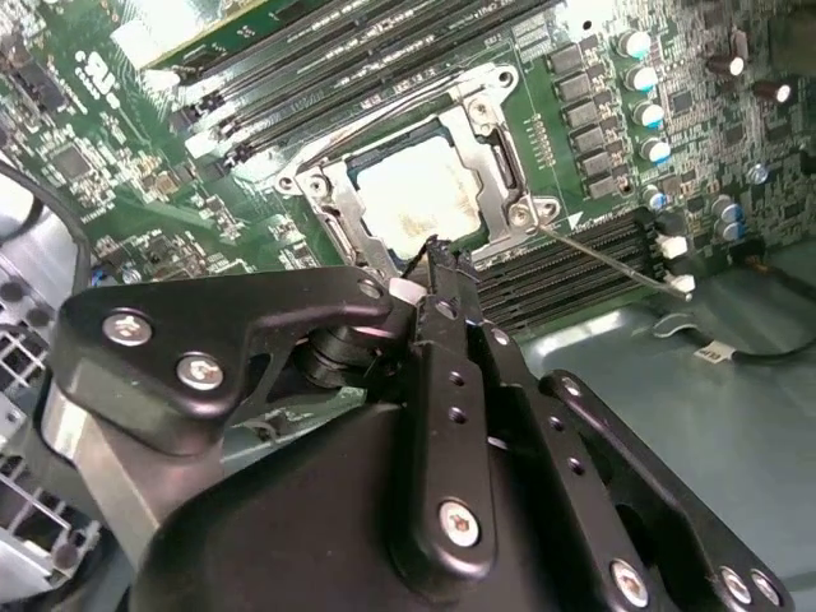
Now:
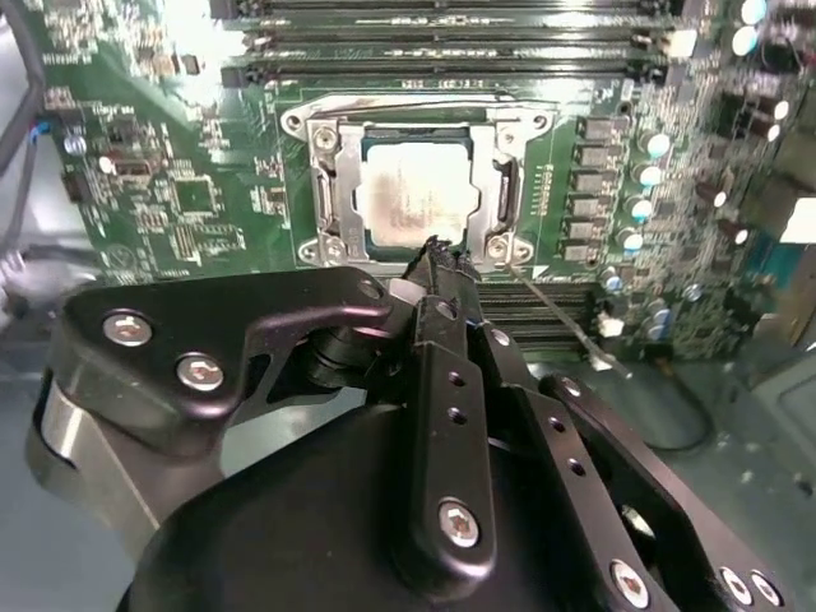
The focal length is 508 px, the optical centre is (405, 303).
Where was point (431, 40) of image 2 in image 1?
[367, 55]
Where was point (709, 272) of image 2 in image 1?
[767, 145]
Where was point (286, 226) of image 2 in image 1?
hidden
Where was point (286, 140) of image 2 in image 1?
[287, 201]
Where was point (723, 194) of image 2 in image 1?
[739, 59]
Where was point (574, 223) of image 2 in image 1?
[587, 160]
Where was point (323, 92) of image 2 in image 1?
[298, 146]
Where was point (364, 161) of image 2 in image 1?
[357, 190]
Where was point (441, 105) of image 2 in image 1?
[405, 107]
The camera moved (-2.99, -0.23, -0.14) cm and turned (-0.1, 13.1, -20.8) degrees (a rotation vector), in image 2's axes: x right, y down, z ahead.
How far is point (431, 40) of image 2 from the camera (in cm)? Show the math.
Same point in image 1: (367, 55)
Lens distortion: small
With the camera's turn undone = (367, 55) rotated by (0.1, -13.1, 20.8) degrees = (344, 30)
Disparity in x = 344 − 431 = -87 px
Pixels from centre = 344 − 405 = -61 px
Depth = (focal length × move right − pixels from centre × move ahead) / disparity = (508 × (-2.99) − (-61) × (-0.14)) / (-87) = (-1518.92 − 8.54) / (-87) = -1527.46 / (-87) = 17.6 cm
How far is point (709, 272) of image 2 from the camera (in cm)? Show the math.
Same point in image 1: (767, 145)
Lens distortion: small
With the camera's turn undone = (767, 145) rotated by (0.1, -13.1, 20.8) degrees = (643, 266)
Disparity in x = 643 − 709 = -66 px
Pixels from centre = 643 − 405 = 238 px
Depth = (focal length × move right − pixels from centre × move ahead) / disparity = (508 × (-2.99) − 238 × (-0.14)) / (-66) = (-1518.92 − (-33.32)) / (-66) = -1485.6 / (-66) = 22.5 cm
